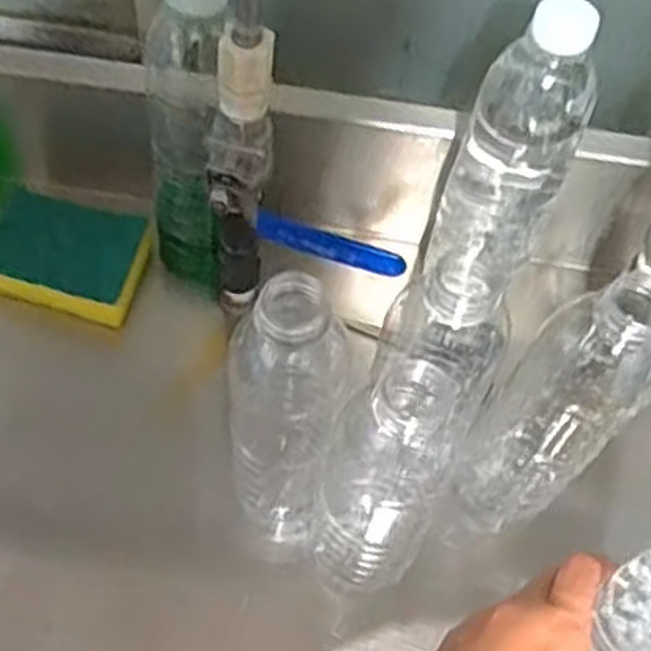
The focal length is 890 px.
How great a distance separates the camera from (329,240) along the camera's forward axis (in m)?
0.497

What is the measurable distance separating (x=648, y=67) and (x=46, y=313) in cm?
43.0

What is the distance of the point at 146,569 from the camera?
0.521 meters

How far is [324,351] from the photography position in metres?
0.413

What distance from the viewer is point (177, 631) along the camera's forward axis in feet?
1.659

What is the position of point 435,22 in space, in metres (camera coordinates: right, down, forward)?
(0.069, -0.194, 0.653)

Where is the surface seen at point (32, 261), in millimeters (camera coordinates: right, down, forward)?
(-203, -43, 617)

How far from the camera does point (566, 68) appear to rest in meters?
0.499

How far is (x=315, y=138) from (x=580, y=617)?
37.8 centimetres

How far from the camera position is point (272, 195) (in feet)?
2.193

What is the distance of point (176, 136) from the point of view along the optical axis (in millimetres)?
551

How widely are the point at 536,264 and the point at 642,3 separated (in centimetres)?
16.8

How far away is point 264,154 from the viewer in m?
0.513

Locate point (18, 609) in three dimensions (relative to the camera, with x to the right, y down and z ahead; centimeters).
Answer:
(-18.1, 16.6, 49.2)

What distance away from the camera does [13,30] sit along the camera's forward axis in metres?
0.735

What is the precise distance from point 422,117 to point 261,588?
306 millimetres

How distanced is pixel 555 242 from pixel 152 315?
28.7 cm
